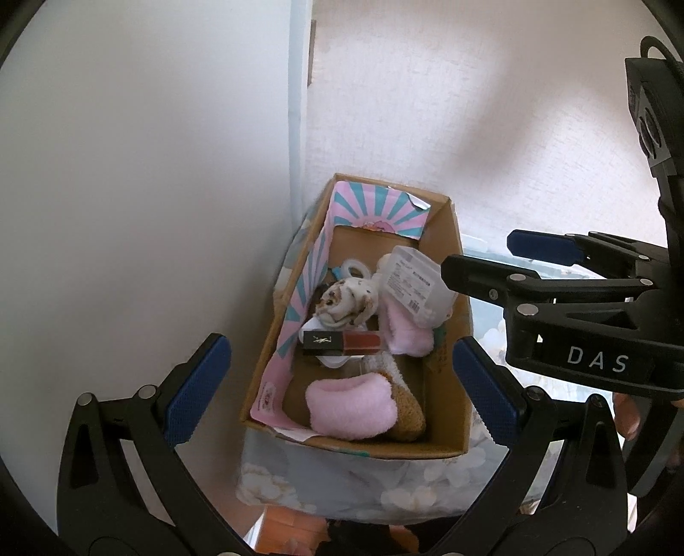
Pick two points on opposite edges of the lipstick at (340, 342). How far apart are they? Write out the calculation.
Actual size: about 8.2 cm
Opposite edges: (302, 342), (382, 342)
Apparent size = 382 - 302 = 80 px
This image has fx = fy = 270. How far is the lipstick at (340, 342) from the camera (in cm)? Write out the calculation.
Depth = focal length * actual size / apparent size = 270 * 8.2 / 80 = 27.7 cm
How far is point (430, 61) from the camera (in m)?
0.21
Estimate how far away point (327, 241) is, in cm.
36.8
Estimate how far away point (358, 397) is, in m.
0.20
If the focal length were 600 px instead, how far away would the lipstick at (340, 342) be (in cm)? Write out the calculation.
Depth = focal length * actual size / apparent size = 600 * 8.2 / 80 = 61.5 cm
